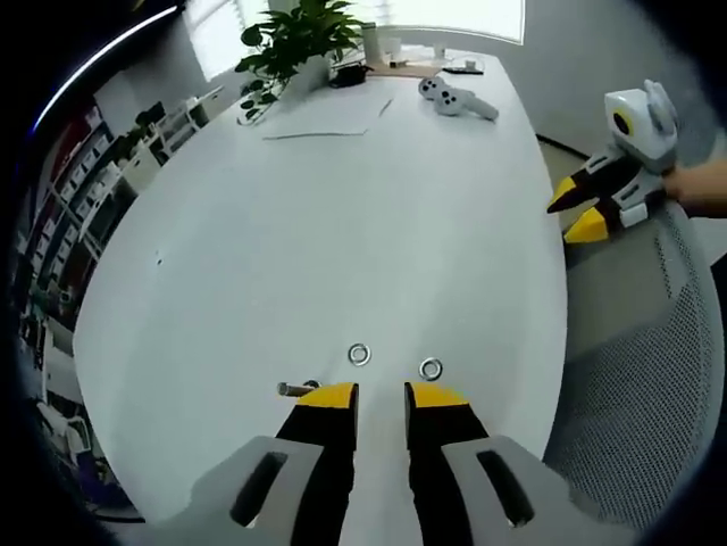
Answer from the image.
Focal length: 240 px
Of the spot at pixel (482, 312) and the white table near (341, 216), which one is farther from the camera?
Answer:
white table near (341, 216)
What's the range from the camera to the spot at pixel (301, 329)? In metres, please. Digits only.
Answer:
0.217
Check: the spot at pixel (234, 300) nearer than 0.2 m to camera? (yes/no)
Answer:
No
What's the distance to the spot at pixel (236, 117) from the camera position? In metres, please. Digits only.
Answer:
0.606
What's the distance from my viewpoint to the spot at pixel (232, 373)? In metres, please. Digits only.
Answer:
0.201
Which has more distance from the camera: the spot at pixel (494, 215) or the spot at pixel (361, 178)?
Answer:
spot at pixel (361, 178)
